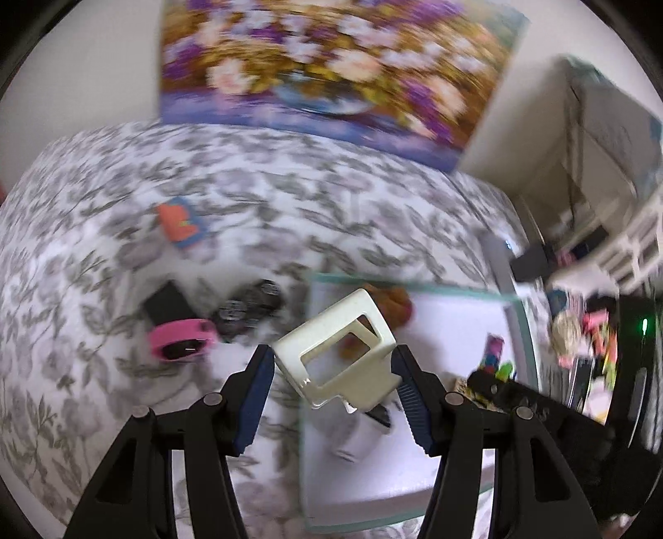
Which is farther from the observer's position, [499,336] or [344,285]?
[499,336]

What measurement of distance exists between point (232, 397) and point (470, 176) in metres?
0.59

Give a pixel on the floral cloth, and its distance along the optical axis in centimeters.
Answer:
(289,199), 30.5 centimeters

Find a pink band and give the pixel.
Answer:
(182, 338)

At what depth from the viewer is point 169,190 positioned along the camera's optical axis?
0.870ft

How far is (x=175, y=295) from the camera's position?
194mm

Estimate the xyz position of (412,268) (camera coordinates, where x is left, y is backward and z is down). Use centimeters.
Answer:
(-10.0, -30.0, -2.0)

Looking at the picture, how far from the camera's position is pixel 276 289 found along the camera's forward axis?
0.773 ft

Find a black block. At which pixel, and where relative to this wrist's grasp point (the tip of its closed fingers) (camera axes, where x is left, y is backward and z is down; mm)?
[165, 304], offset (142, -55, -17)

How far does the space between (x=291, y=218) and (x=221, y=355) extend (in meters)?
0.17

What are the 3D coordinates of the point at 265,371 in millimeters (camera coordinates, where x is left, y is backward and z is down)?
(27, -98, 36)

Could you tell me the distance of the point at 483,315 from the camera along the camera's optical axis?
0.29 metres

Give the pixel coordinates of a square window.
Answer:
(331,353)

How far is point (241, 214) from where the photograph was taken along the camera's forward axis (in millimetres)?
280

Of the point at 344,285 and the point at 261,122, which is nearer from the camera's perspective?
the point at 344,285

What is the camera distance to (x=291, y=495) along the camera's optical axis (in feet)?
0.54

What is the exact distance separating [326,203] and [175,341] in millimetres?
240

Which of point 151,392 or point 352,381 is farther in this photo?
point 151,392

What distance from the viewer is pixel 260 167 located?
1.064 ft

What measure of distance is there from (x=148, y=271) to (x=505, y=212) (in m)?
0.62

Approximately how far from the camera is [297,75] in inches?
11.89
